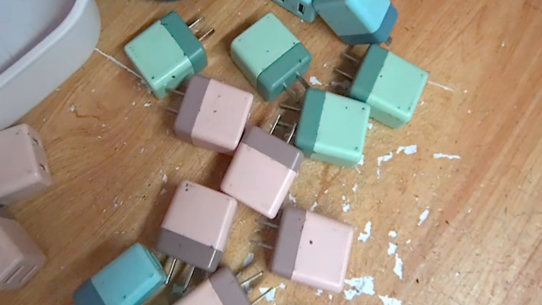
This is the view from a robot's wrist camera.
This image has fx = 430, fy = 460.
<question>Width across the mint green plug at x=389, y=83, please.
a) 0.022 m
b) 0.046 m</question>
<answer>b</answer>
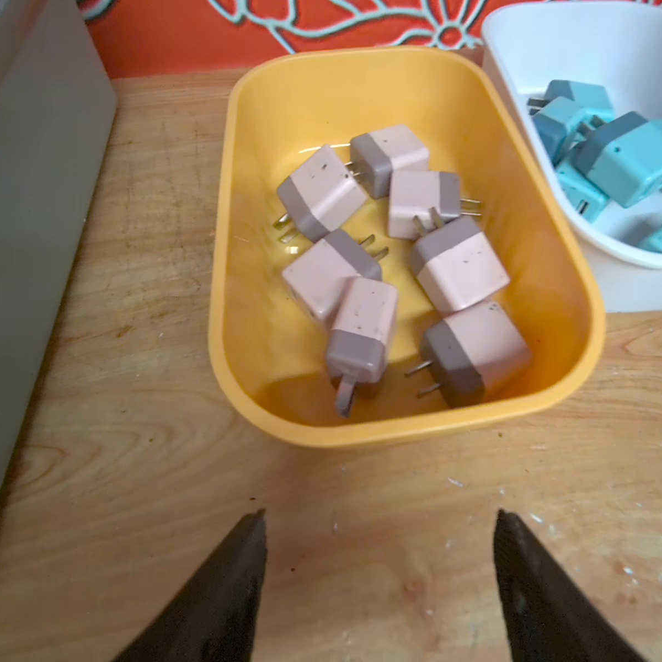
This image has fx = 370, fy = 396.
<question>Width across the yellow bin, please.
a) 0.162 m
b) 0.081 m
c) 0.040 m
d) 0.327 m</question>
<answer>a</answer>
